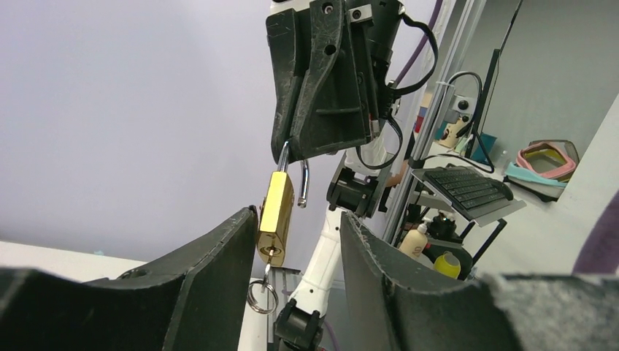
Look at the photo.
Question: Camera-to-point [90, 313] range? Tell me briefly.
Answer: Maybe 1.7 inches.

Question: What's the range from the camera to point [441, 283]? Tell me briefly.
Answer: Roughly 2.6 inches from the viewpoint.

Question: Say the depth of point [531, 50]. Tell me briefly.
Answer: About 110.8 inches.

Question: Is point [578, 36] nearer the camera than point [46, 47], or is it the reverse? Answer in a sentence.
Answer: I'd say point [46, 47].

Question: Report the depth value at point [265, 219]. Tell me briefly.
Answer: Close to 5.1 inches.

Question: Point [560, 231] is how far from the camera? Answer in a sentence.
Answer: Its depth is about 86.0 inches.

